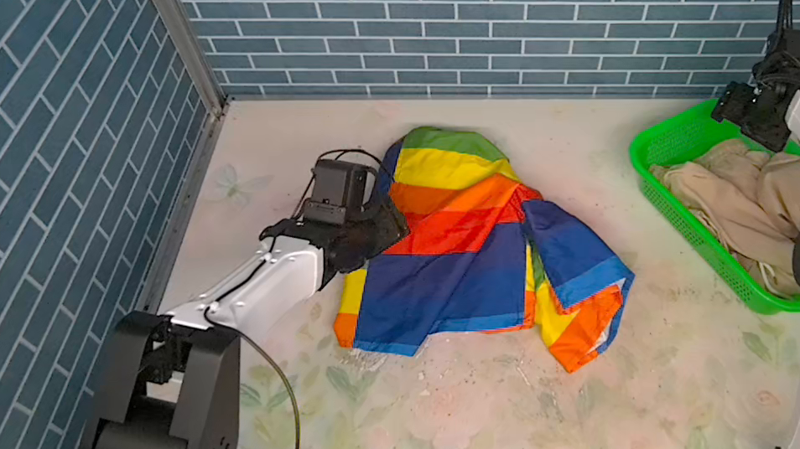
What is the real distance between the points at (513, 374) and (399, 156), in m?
0.40
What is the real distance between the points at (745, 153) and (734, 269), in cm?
26.5
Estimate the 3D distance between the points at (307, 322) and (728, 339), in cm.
63.1
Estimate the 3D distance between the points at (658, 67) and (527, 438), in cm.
74.4
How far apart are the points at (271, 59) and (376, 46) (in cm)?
21.6
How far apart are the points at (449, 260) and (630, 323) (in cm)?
29.0
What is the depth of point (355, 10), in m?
1.12
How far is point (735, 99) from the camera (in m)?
0.97
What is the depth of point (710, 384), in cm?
88.2
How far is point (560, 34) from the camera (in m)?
1.16
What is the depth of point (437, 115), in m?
1.23
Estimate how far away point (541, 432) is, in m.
0.84
